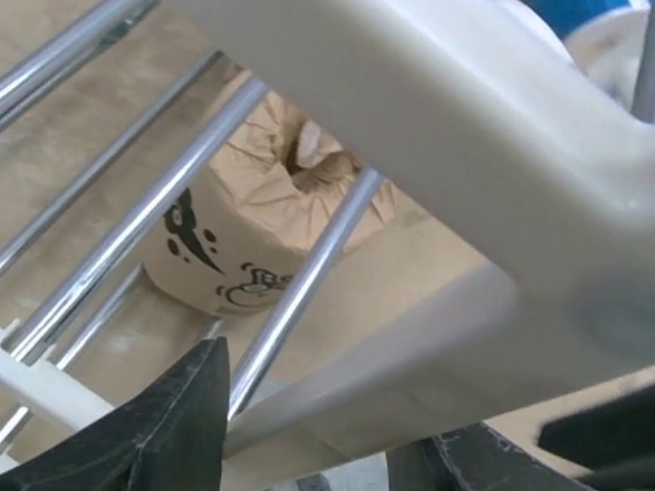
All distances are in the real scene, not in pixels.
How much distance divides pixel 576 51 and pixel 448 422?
647mm

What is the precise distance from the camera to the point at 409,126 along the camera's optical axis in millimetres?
60

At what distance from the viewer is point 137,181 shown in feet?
1.424

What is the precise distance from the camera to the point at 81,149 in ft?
1.398

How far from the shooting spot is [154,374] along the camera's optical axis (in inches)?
15.36

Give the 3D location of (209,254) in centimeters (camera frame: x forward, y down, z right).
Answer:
(32.1, 0.4, -5.6)

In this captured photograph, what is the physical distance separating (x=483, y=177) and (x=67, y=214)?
1.264 ft

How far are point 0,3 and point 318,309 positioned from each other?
0.291m

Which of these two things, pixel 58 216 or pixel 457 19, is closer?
pixel 457 19

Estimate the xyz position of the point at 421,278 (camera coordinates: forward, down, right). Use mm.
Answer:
(512, 25, 73)

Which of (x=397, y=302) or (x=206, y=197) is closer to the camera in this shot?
(x=206, y=197)

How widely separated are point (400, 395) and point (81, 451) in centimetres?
4.3

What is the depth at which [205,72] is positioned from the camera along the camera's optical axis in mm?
490

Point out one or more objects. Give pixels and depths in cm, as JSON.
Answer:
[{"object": "shelf", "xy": [482, 41], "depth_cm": 5.9}]

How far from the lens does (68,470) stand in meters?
0.079

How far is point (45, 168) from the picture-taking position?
0.411 m

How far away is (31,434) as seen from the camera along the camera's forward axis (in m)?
0.347

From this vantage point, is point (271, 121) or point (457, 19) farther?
point (271, 121)
